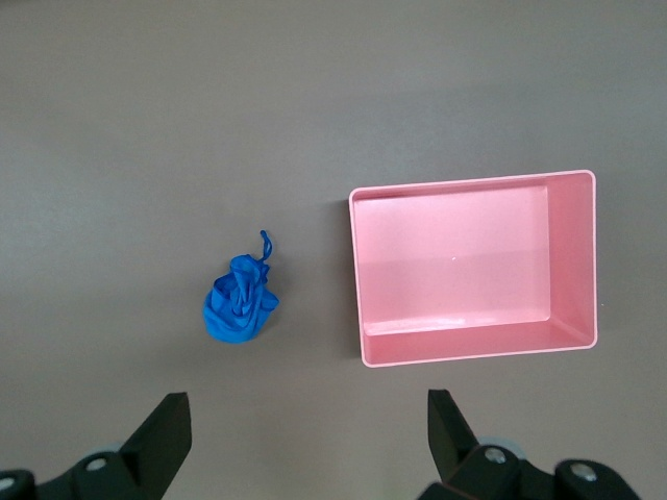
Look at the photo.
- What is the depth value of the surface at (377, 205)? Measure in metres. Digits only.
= 0.611
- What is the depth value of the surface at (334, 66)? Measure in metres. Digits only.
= 0.584
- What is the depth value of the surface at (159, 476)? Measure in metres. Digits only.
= 0.125
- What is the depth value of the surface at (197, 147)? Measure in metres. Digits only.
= 0.600
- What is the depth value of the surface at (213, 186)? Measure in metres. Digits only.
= 0.608
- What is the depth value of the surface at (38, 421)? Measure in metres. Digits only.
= 0.655
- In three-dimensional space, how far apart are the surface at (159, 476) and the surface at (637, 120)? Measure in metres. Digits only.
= 0.737
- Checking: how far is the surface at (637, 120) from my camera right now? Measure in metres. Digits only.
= 0.594
